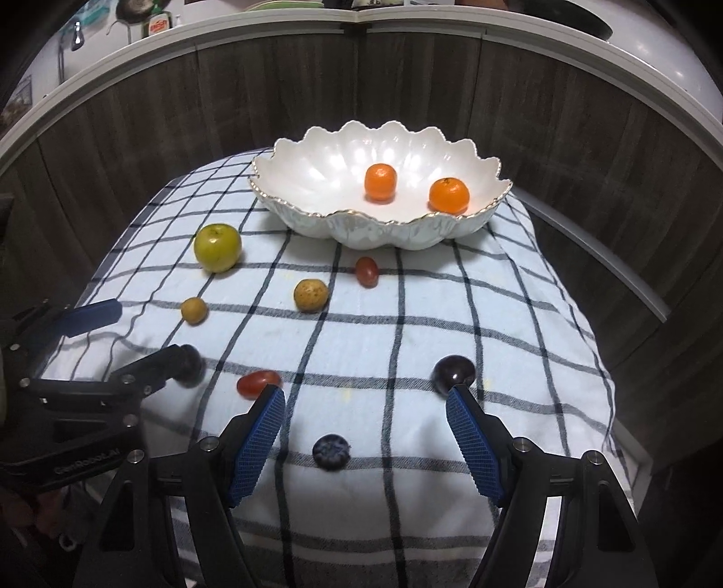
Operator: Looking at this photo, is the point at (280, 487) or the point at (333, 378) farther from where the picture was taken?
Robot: The point at (333, 378)
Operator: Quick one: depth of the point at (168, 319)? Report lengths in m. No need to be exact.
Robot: Roughly 0.21 metres
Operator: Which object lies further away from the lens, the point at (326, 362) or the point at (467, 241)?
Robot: The point at (467, 241)
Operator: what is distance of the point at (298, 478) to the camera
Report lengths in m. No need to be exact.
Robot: Roughly 0.14 metres
